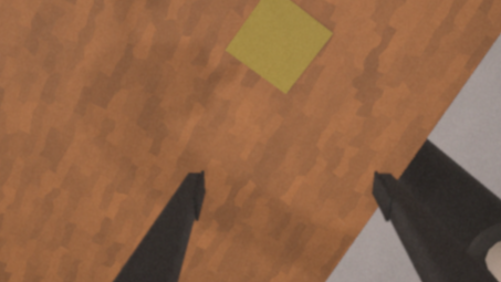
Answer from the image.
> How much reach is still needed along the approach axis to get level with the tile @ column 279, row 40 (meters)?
0.261 meters.
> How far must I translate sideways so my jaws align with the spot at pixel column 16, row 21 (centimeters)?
25.2 centimeters left.
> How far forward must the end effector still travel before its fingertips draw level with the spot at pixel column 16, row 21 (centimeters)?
26.1 centimeters.
